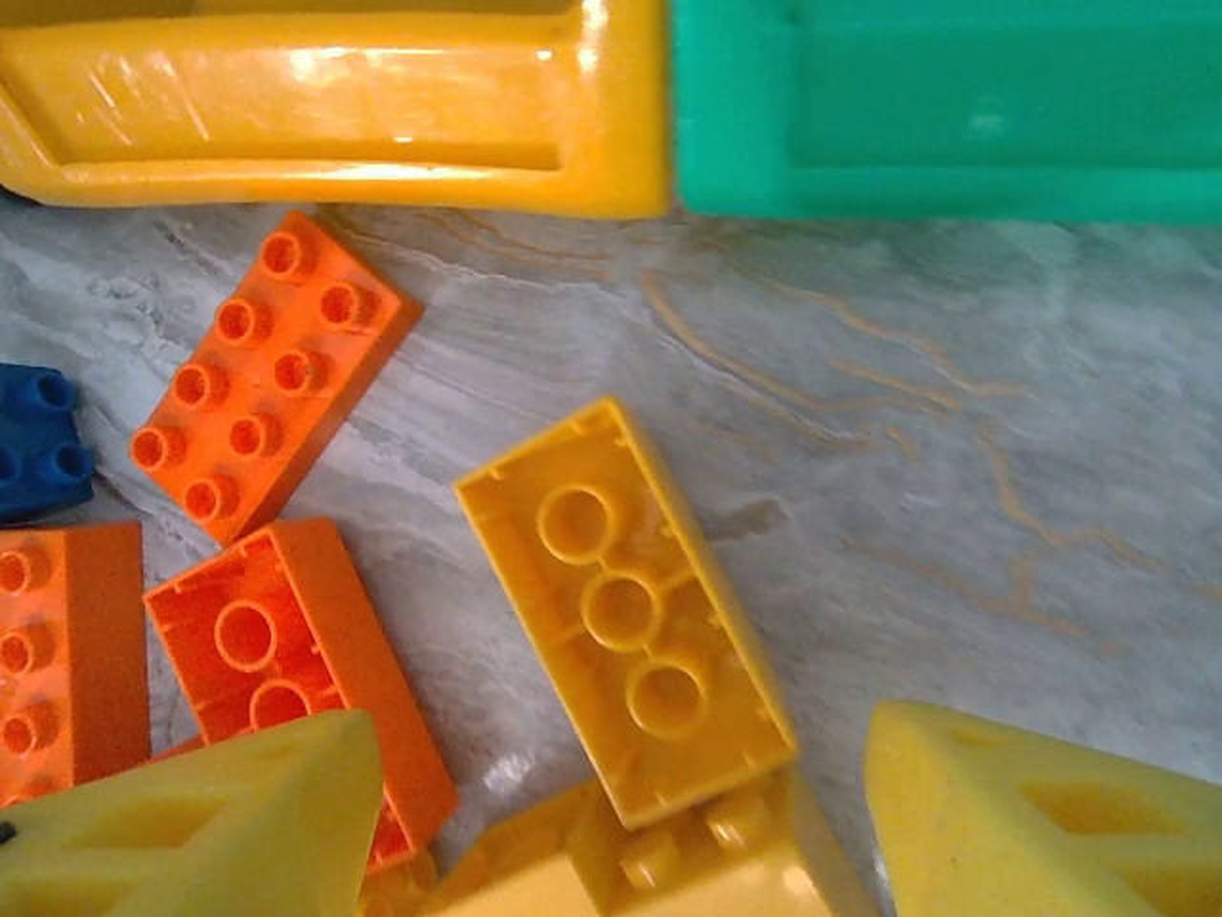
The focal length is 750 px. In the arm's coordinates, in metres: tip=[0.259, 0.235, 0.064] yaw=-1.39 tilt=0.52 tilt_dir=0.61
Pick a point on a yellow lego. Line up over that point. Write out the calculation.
Yellow lego: at (646, 644)
Spot straight below the gripper: (661, 683)
Error right in the image ~ -0.003 m
Error up in the image ~ 0.007 m
Image right, in the arm's axes = (cos(yaw), sin(yaw)) = (cos(-1.39), sin(-1.39)) = (0.180, -0.984)
Image up, in the arm's axes = (-sin(yaw), cos(yaw)) = (0.984, 0.180)
Move = error right * image right + error up * image up = -0.003 * (0.180, -0.984) + 0.007 * (0.984, 0.180) = (0.006, 0.004) m
Goal = tip + move = (0.259, 0.235) + (0.006, 0.004) = (0.265, 0.239) m
Length of the move = sqrt(0.006**2 + 0.004**2) = 0.007 m
Already lined up (within 0.02 m)? 0.007 < 0.02, so yes
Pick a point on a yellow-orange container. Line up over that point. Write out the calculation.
Yellow-orange container: at (451, 104)
Spot straight below the gripper: (661, 683)
Error right in the image ~ -0.026 m
Error up in the image ~ 0.088 m
Image right, in the arm's axes = (cos(yaw), sin(yaw)) = (cos(-1.39), sin(-1.39)) = (0.180, -0.984)
Image up, in the arm's axes = (-sin(yaw), cos(yaw)) = (0.984, 0.180)
Move = error right * image right + error up * image up = -0.026 * (0.180, -0.984) + 0.088 * (0.984, 0.180) = (0.082, 0.041) m
Goal = tip + move = (0.259, 0.235) + (0.082, 0.041) = (0.341, 0.276) m
Length of the move = sqrt(0.082**2 + 0.041**2) = 0.092 m
Already lined up (within 0.02 m)? 0.092 >= 0.02, so no
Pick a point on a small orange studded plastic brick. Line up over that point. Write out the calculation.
Small orange studded plastic brick: at (312, 325)
Spot straight below the gripper: (661, 683)
Error right in the image ~ -0.071 m
Error up in the image ~ 0.065 m
Image right, in the arm's axes = (cos(yaw), sin(yaw)) = (cos(-1.39), sin(-1.39)) = (0.180, -0.984)
Image up, in the arm's axes = (-sin(yaw), cos(yaw)) = (0.984, 0.180)
Move = error right * image right + error up * image up = -0.071 * (0.180, -0.984) + 0.065 * (0.984, 0.180) = (0.051, 0.082) m
Goal = tip + move = (0.259, 0.235) + (0.051, 0.082) = (0.310, 0.317) m
Length of the move = sqrt(0.051**2 + 0.082**2) = 0.097 m
Already lined up (within 0.02 m)? 0.097 >= 0.02, so no
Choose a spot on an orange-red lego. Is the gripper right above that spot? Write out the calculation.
Orange-red lego: at (270, 629)
Spot straight below the gripper: (661, 683)
Error right in the image ~ -0.076 m
Error up in the image ~ 0.006 m
Image right, in the arm's axes = (cos(yaw), sin(yaw)) = (cos(-1.39), sin(-1.39)) = (0.180, -0.984)
Image up, in the arm's axes = (-sin(yaw), cos(yaw)) = (0.984, 0.180)
Move = error right * image right + error up * image up = -0.076 * (0.180, -0.984) + 0.006 * (0.984, 0.180) = (-0.008, 0.076) m
Goal = tip + move = (0.259, 0.235) + (-0.008, 0.076) = (0.251, 0.311) m
Length of the move = sqrt((-0.008)**2 + 0.076**2) = 0.076 m
Lined up (within 0.02 m)? 0.076 >= 0.02, so no
